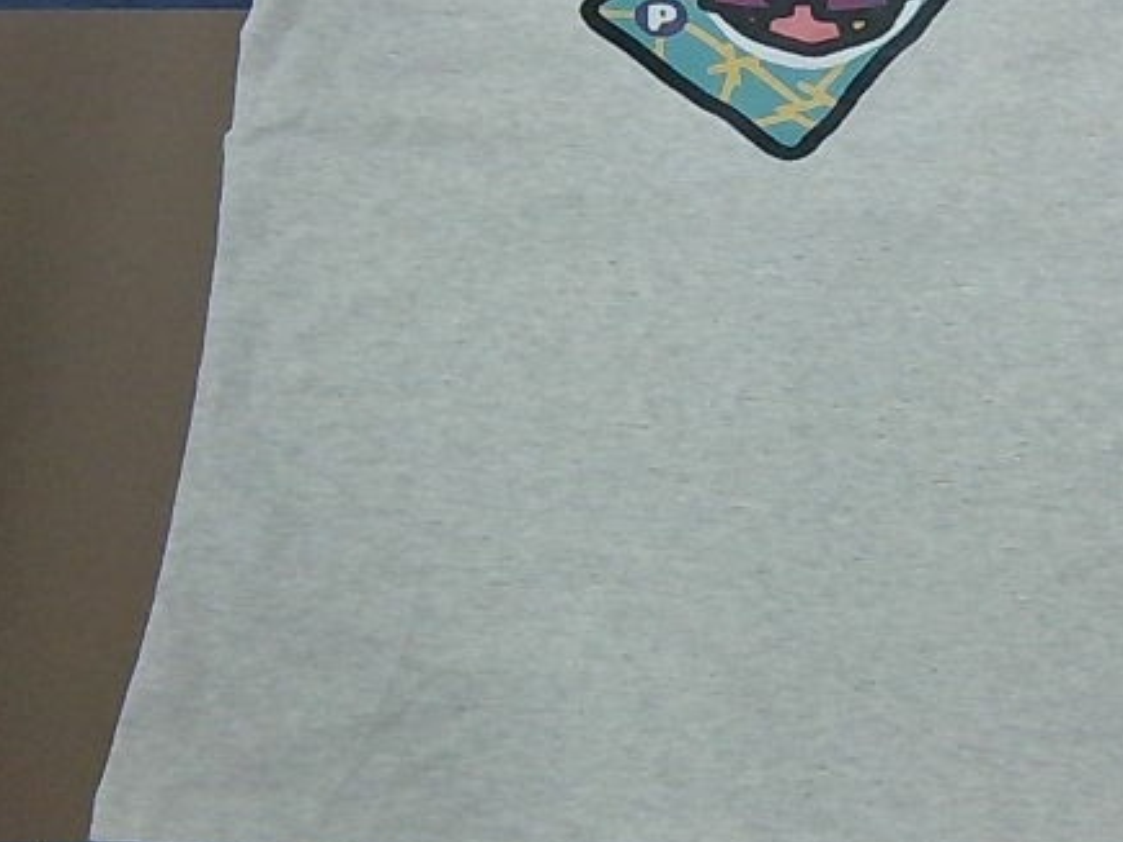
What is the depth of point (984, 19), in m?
0.895
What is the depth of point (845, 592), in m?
0.793
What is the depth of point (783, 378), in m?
0.826
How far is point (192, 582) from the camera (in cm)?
79.0
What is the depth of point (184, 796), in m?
0.759
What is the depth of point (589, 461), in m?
0.815
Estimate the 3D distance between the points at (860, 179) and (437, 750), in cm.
31.7
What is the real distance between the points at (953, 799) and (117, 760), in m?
0.353
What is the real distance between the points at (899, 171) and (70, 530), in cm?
40.7
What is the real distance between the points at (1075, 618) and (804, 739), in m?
0.129
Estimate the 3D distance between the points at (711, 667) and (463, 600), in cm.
11.3
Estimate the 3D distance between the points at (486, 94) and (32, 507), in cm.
27.6
